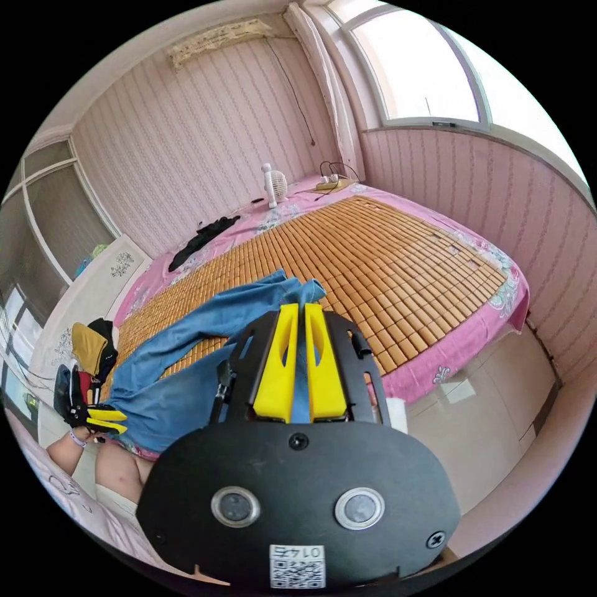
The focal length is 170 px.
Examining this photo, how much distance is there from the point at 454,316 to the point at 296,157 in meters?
2.234

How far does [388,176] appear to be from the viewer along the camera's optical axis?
1354 mm

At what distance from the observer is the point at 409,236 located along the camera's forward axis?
541mm

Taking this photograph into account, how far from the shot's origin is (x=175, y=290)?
36.68 inches

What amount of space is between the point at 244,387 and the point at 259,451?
0.093 feet

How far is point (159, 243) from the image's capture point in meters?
1.833

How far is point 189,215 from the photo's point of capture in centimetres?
175.3

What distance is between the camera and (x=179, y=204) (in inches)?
63.52

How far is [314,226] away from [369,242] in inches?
12.61

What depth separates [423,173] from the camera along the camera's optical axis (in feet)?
3.143

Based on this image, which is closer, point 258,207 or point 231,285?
point 231,285

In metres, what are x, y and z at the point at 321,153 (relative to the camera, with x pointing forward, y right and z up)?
(1.645, 0.269, 1.823)

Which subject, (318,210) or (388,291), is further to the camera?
(318,210)

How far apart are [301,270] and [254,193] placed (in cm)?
180.9

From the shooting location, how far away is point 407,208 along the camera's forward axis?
2.214ft

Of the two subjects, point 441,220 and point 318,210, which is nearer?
point 441,220

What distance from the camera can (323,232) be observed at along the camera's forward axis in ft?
2.409

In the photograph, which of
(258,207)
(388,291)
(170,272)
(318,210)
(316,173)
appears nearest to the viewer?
(388,291)

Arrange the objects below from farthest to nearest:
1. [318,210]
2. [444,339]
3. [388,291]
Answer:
[318,210] → [388,291] → [444,339]

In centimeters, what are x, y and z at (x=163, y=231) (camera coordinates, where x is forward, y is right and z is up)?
(175.8, -176.4, 94.8)

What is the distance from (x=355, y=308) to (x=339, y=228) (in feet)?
1.494

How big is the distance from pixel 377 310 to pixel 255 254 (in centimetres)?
63.0

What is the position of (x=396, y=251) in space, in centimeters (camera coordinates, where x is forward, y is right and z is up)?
(51.3, 32.4, 17.6)
